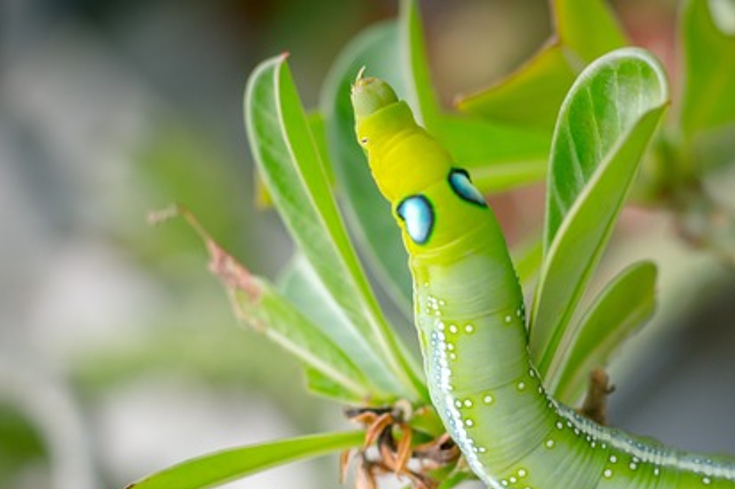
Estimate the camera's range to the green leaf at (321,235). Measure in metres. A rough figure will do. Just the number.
0.16

